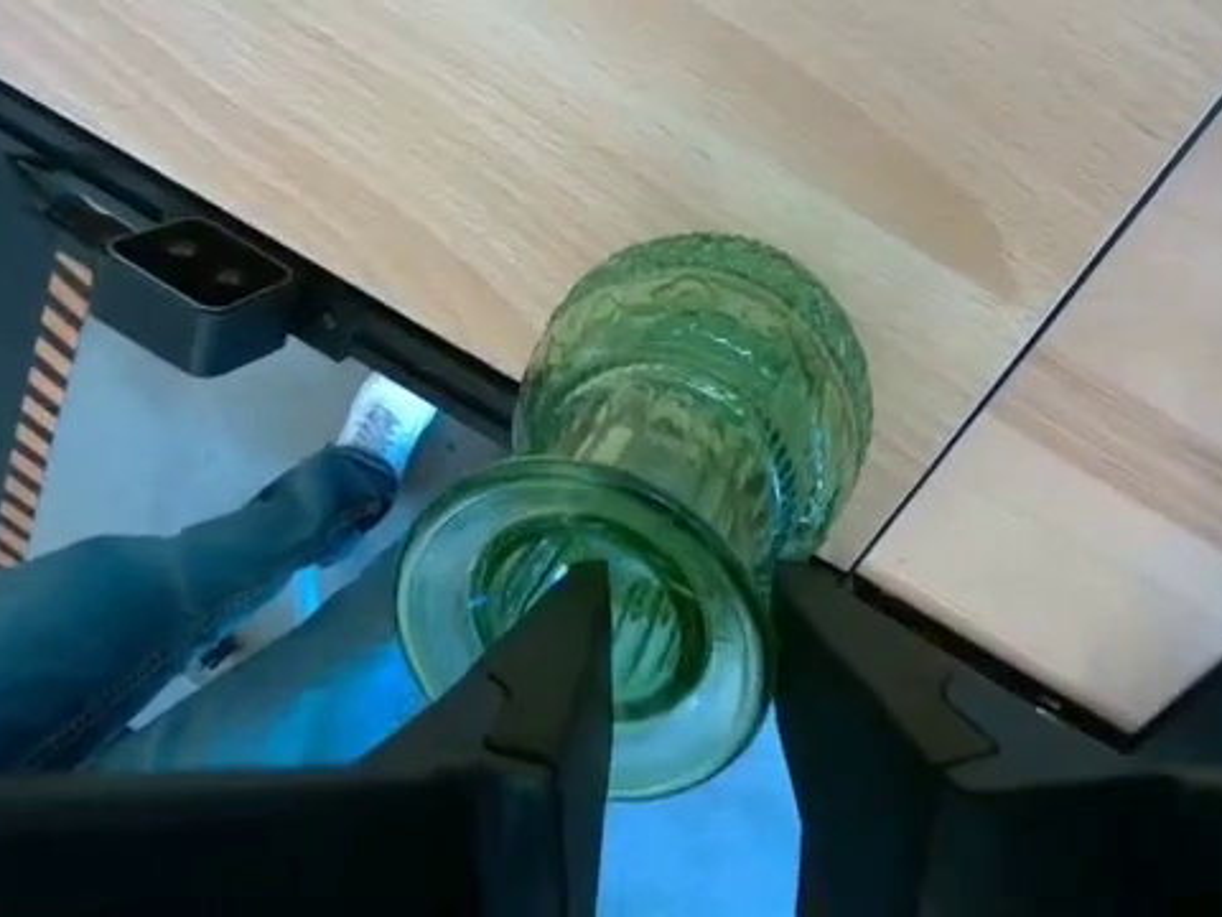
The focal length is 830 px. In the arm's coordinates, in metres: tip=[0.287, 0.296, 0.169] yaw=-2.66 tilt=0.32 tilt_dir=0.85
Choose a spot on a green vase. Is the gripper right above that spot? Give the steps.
Green vase: at (693, 411)
Where the gripper would land: (705, 592)
Gap right in the image: about -0.010 m
Gap up in the image: about 0.012 m
Image right, in the arm's axes = (cos(yaw), sin(yaw)) = (cos(-2.66), sin(-2.66)) = (-0.886, -0.463)
Image up, in the arm's axes = (-sin(yaw), cos(yaw)) = (0.463, -0.886)
Move = gap right * image right + gap up * image up = -0.010 * (-0.886, -0.463) + 0.012 * (0.463, -0.886) = (0.014, -0.006) m
Target = tip + move = (0.287, 0.296) + (0.014, -0.006) = (0.301, 0.290) m
Distance to move = sqrt(0.014^2 + (-0.006)^2) = 0.015 m
Lined up (within 0.02 m)? 0.015 < 0.02, so yes
